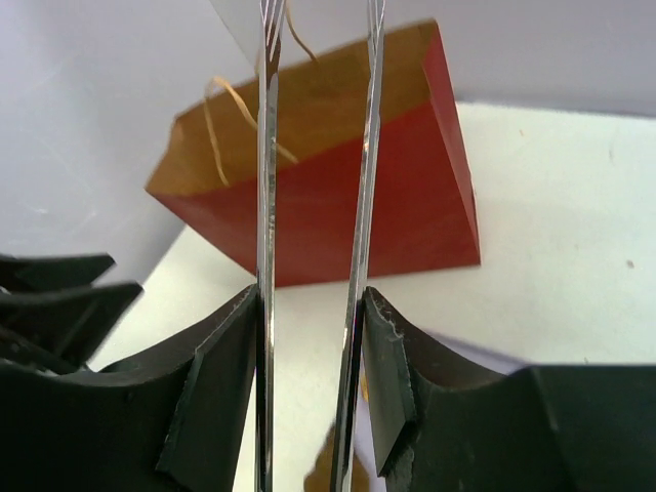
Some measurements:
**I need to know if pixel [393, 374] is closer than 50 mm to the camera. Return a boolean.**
False

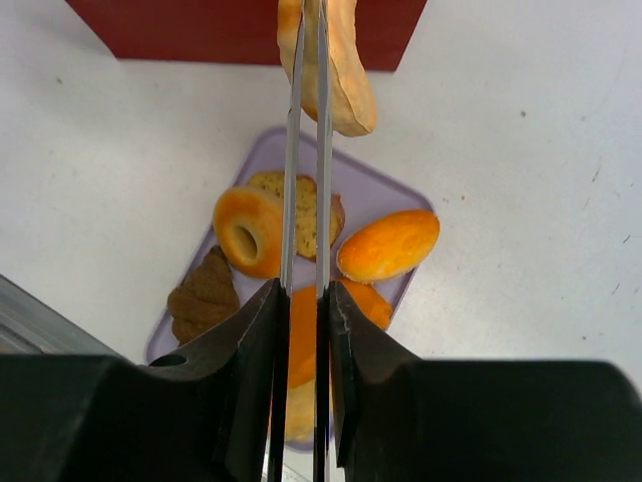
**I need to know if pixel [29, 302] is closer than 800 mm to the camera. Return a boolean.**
True

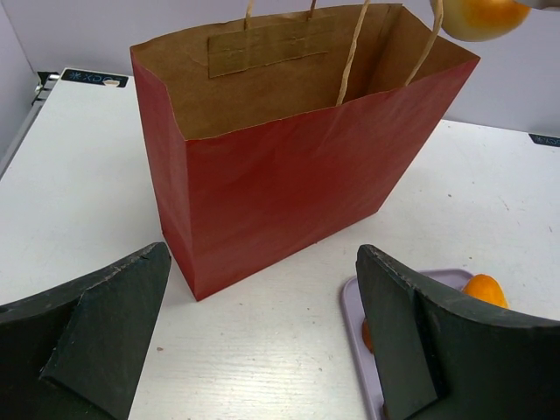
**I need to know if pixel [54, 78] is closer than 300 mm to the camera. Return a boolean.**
False

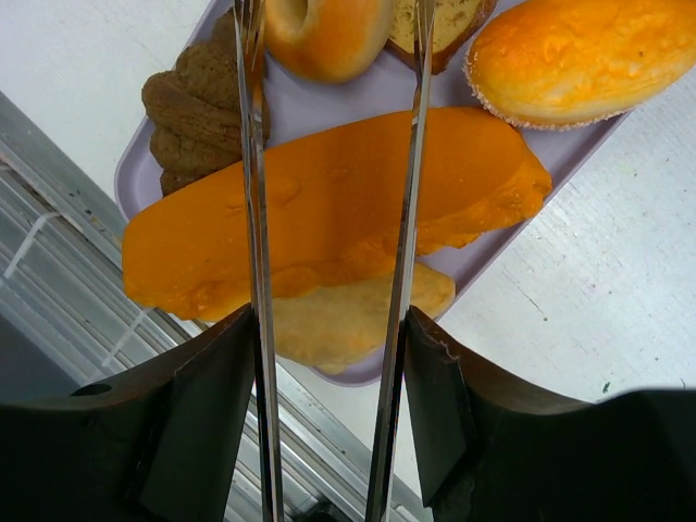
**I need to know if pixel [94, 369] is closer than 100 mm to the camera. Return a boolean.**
False

